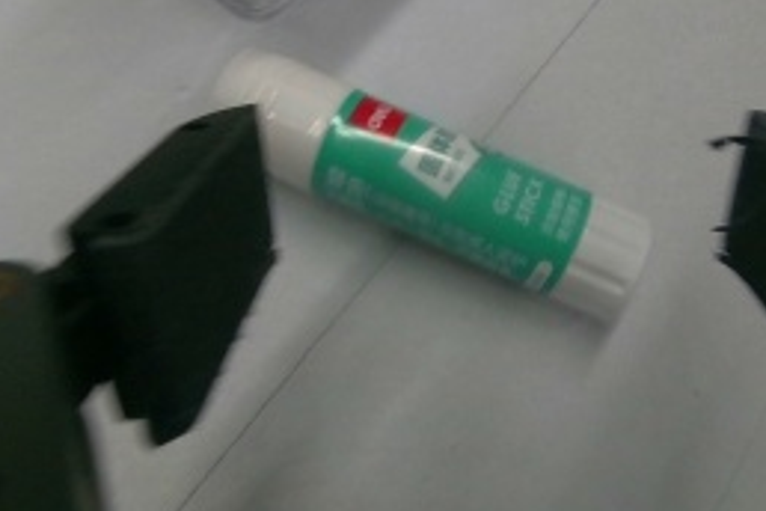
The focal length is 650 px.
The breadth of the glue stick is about 0.02 m.
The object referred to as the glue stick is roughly 0.10 m long.
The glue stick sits 0.14 m from the camera.
